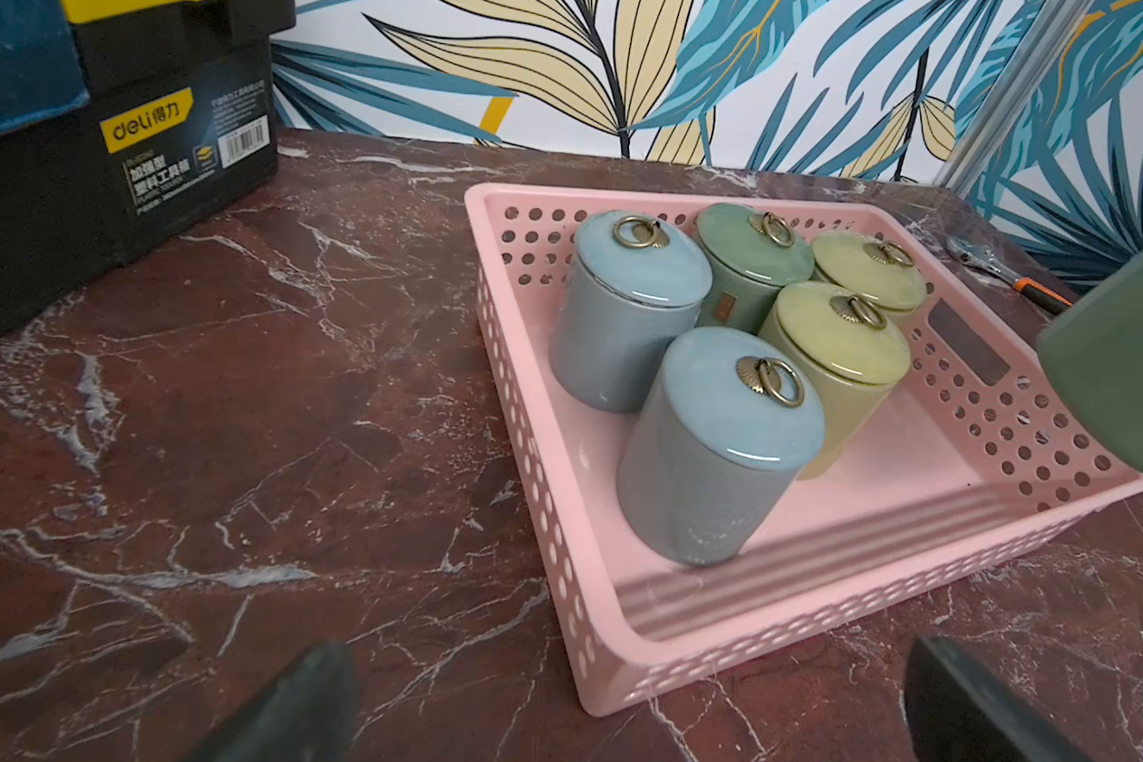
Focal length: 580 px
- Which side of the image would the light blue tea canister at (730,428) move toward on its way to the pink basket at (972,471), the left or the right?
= right
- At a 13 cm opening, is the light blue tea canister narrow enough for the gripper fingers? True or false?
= true
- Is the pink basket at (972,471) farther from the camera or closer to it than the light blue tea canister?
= farther
